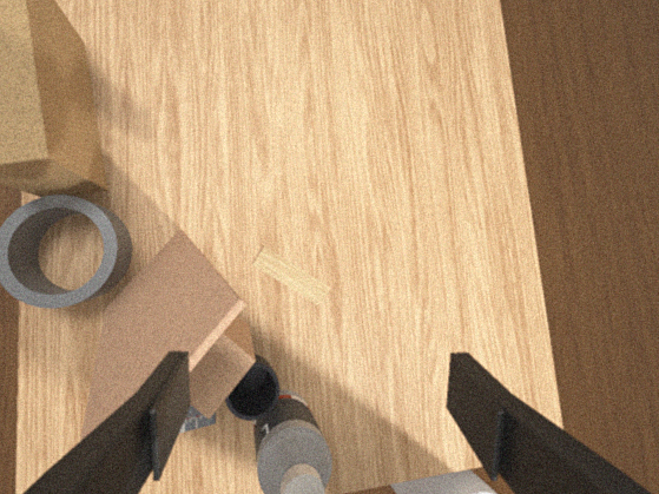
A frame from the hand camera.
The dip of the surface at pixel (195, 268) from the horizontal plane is 70°.
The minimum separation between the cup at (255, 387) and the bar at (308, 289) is 73mm.
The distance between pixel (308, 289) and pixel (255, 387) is 112mm.
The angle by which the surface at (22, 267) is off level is 90°.
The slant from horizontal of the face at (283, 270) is 0°.
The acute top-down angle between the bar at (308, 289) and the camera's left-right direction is 31°.
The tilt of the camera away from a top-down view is 15°.
